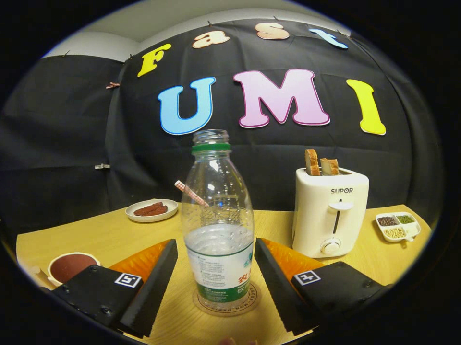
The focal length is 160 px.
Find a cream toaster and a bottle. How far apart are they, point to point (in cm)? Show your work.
Cream toaster: pixel (330, 195), depth ≈ 18.0 cm
Bottle: pixel (217, 210), depth ≈ 11.3 cm
Offset across the image ≈ 16.2 cm
Depth offset = 18.0 - 11.3 = 6.7 cm
Straight-line distance = √(offset across the image² + depth offset²) = √(16.2² + 6.7²) = 17.5 cm
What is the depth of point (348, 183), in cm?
16.8
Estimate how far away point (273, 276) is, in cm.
8.4
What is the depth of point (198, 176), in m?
0.122
